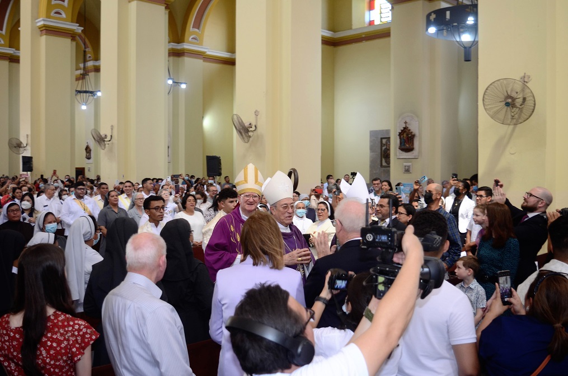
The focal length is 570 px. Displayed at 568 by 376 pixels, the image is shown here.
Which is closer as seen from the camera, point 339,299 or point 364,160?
point 339,299

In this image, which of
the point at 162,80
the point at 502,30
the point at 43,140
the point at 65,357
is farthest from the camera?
the point at 43,140

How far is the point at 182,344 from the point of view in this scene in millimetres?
2719

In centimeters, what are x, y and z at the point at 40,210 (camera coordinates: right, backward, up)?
(-481, -1127, -45)

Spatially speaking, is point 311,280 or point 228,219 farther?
point 228,219

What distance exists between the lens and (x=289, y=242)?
174 inches

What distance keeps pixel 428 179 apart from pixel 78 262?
27.2 ft

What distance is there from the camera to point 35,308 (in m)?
2.71

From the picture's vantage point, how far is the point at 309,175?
37.5ft

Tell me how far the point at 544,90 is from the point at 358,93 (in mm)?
14017

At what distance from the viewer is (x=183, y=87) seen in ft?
68.5

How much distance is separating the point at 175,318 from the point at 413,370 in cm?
114

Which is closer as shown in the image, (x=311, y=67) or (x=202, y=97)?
(x=311, y=67)

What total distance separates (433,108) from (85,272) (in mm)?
11823

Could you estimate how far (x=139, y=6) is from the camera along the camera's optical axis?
49.4 ft

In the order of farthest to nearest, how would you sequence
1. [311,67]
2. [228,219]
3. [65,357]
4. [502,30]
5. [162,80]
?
[162,80], [311,67], [502,30], [228,219], [65,357]

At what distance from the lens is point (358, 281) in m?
2.17

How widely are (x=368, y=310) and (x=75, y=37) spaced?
68.4 feet

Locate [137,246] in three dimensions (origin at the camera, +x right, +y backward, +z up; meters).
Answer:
(-0.73, -2.83, -0.29)

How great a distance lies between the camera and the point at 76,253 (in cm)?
495

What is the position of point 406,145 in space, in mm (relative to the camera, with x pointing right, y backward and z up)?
(3267, -15188, 1141)

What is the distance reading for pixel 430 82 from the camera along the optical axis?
15016 millimetres

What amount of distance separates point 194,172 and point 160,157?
7241 mm
